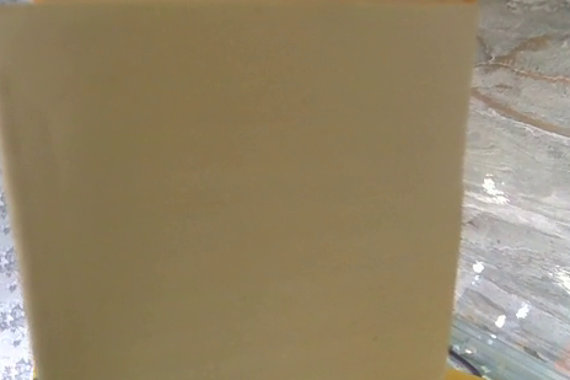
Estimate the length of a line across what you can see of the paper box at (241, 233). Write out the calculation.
Actual size: about 4.7 cm
Edges: (12, 233), (460, 233)
Size in pixels = 460 - 12 = 448 px
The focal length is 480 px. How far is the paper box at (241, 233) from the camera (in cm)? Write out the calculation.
Depth = focal length * actual size / size in pixels = 480 * 4.7 / 448 = 5.0 cm
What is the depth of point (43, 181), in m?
0.04
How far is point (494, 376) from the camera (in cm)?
36.9
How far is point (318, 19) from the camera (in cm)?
4.5
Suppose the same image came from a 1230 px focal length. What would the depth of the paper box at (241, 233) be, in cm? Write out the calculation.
Depth = focal length * actual size / size in pixels = 1230 * 4.7 / 448 = 12.9 cm
